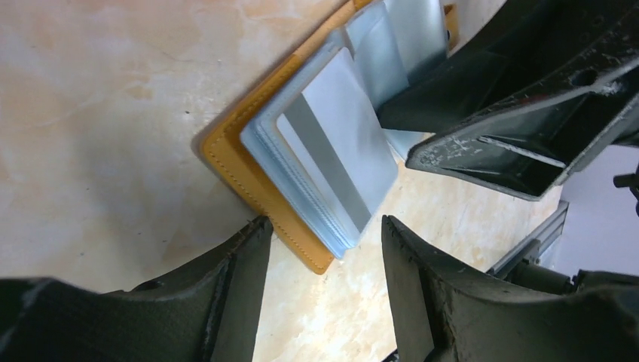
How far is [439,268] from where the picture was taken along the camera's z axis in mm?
86

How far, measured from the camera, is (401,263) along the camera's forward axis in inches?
4.29

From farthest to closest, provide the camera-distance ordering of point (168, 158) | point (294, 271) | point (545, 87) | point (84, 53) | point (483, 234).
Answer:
point (483, 234), point (294, 271), point (545, 87), point (168, 158), point (84, 53)

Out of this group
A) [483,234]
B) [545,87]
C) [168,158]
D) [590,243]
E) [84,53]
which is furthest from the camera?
[590,243]

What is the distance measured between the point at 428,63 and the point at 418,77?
1.0cm

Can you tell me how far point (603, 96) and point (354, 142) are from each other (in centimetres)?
11.5

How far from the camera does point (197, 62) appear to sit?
0.117 meters

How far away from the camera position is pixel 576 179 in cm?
66.7

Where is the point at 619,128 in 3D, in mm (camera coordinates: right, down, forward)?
(142, -25, 155)

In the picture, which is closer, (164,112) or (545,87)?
(164,112)

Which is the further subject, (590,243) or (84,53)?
(590,243)

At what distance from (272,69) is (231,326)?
0.101 metres

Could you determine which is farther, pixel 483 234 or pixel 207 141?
pixel 483 234

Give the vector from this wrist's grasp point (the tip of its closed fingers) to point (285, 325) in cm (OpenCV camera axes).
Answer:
(-2.2, 6.0, 2.9)

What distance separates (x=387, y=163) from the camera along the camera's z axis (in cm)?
18.9

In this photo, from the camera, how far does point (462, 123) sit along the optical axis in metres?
0.149

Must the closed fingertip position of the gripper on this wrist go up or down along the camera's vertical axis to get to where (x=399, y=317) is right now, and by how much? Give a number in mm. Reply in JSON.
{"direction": "down", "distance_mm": 27}

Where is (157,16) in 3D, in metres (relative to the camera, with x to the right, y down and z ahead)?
(-0.054, -0.053, 0.105)

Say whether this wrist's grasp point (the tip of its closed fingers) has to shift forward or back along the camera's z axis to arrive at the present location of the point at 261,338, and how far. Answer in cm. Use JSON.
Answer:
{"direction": "forward", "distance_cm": 1.9}

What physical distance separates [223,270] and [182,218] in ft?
0.167

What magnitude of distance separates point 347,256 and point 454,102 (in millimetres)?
113

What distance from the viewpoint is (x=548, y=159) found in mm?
159

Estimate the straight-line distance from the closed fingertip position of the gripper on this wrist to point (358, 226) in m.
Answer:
0.031

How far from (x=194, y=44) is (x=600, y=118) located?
0.584 feet

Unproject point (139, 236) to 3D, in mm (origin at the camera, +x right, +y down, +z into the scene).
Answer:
(-67, 20, 116)

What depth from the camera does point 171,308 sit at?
0.053 meters

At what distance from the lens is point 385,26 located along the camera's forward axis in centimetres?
16.1
